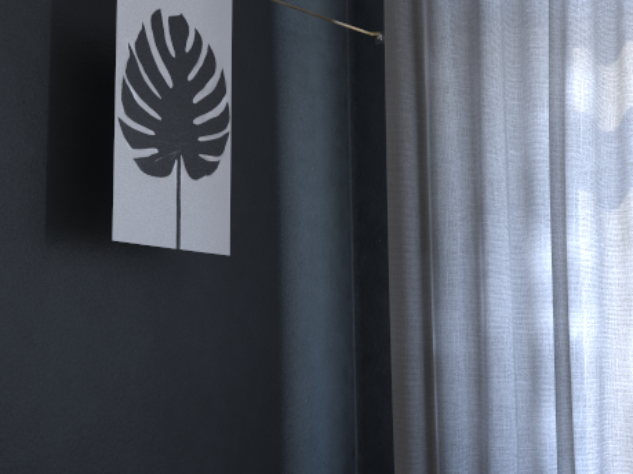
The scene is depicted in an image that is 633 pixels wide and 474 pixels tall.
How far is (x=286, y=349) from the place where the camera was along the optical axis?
9.97ft

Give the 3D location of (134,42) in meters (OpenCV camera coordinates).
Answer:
(-0.35, -0.37, 2.37)

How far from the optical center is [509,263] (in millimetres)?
2999

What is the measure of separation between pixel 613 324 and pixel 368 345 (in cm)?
76

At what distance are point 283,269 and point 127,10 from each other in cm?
91

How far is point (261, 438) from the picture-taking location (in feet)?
9.56

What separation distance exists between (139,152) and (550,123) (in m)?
1.08

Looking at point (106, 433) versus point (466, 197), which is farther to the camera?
point (466, 197)

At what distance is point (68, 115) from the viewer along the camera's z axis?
7.72 ft

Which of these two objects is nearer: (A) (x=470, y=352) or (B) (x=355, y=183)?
(A) (x=470, y=352)

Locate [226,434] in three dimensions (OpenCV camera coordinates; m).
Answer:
(-0.20, 0.45, 2.78)

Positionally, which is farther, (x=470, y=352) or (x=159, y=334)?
(x=470, y=352)

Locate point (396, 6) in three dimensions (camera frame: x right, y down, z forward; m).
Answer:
(0.21, -0.60, 3.16)

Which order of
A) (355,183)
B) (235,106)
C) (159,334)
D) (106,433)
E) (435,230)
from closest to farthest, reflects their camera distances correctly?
(106,433)
(159,334)
(235,106)
(435,230)
(355,183)

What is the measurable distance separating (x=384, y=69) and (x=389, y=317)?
68 centimetres

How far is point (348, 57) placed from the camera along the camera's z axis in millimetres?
3423

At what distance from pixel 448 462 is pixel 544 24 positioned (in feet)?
3.69

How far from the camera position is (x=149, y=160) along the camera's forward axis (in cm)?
239

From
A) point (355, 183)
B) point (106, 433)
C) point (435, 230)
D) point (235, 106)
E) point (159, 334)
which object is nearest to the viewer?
point (106, 433)

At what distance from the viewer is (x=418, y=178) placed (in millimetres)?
3112

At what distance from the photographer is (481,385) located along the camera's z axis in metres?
3.00

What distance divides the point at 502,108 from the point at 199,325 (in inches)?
37.3

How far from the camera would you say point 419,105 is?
3.12 metres
